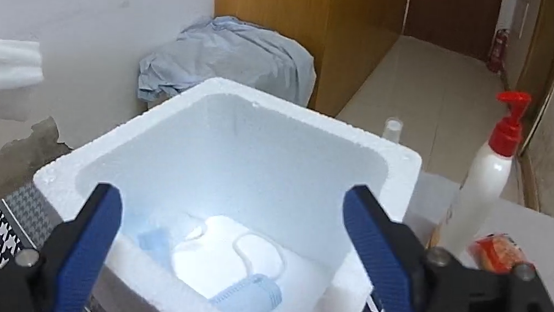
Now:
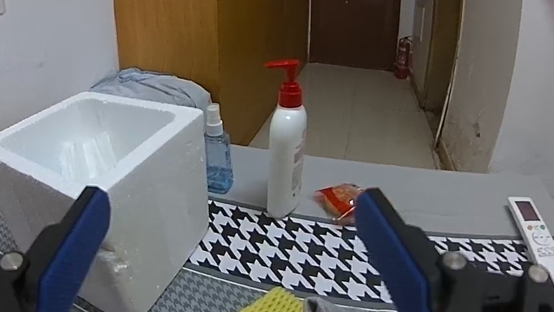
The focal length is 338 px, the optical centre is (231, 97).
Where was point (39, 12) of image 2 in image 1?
out of view
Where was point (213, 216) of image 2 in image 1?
hidden
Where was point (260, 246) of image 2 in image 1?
out of view
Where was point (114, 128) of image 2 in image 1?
[264, 146]
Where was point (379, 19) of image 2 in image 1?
[479, 4]
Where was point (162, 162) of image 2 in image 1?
hidden
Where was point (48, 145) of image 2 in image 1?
[156, 167]
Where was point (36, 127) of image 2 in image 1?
[141, 143]
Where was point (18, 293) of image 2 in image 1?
on the gripper
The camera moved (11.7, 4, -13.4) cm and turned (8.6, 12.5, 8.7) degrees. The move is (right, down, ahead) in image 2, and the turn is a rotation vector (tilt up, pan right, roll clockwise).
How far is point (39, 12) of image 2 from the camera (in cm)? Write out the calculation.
Match in image 1: out of view, so can't triangulate
Depth ≈ 119.6 cm
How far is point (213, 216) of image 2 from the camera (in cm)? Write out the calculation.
Match in image 1: hidden, so can't triangulate
Depth ≈ 42.1 cm
